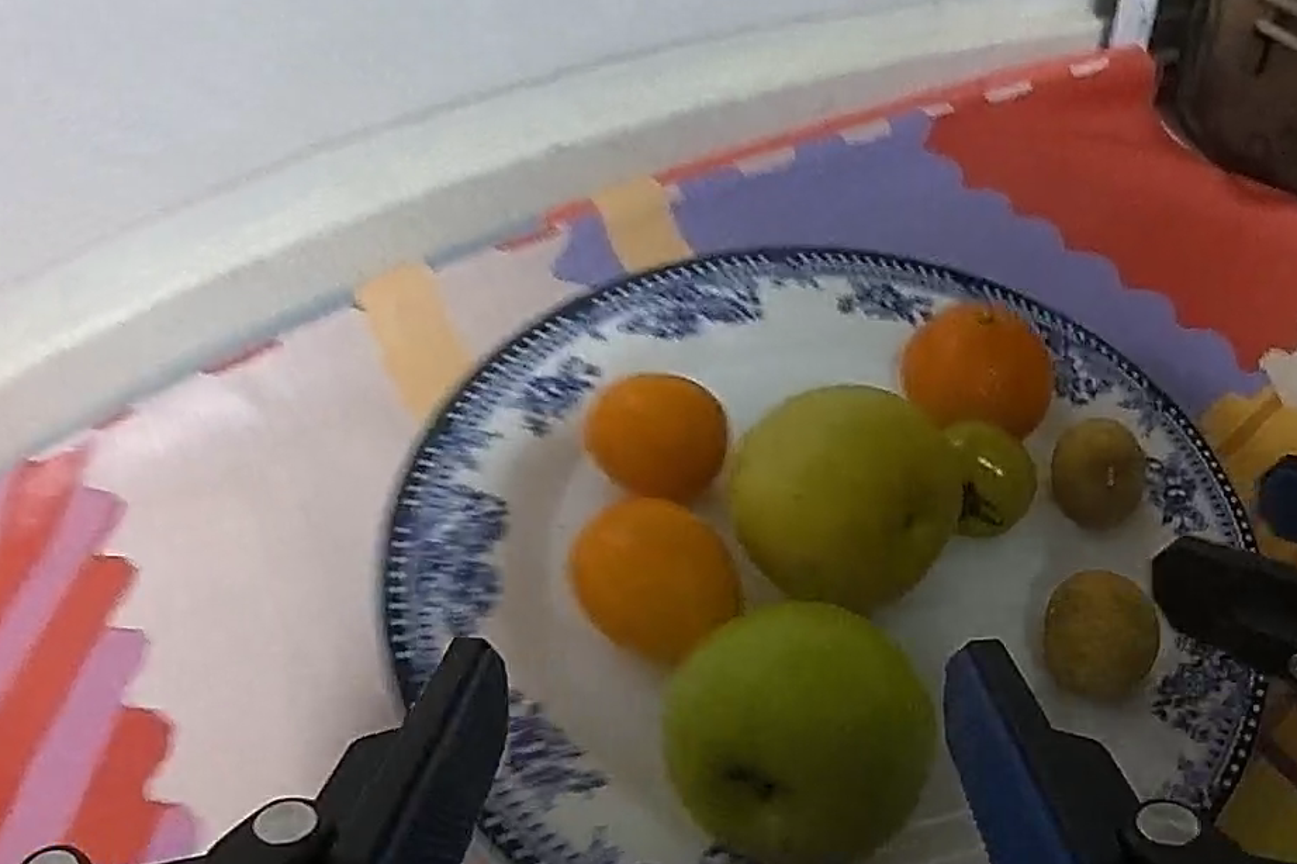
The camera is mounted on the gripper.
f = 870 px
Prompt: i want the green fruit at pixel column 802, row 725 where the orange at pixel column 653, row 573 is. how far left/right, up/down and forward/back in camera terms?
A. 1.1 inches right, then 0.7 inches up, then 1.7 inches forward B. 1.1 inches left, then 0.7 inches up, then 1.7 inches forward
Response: B.

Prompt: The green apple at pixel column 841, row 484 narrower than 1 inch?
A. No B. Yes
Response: A.

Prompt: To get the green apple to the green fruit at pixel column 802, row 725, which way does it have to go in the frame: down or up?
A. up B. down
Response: B.

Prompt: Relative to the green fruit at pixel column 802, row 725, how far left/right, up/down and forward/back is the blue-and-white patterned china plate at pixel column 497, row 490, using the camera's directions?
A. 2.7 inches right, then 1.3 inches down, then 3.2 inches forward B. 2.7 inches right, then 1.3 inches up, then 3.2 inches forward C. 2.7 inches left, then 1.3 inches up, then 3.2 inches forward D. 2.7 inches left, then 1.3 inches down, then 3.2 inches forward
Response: C.

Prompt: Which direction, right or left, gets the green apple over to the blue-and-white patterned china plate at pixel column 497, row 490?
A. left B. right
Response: A.

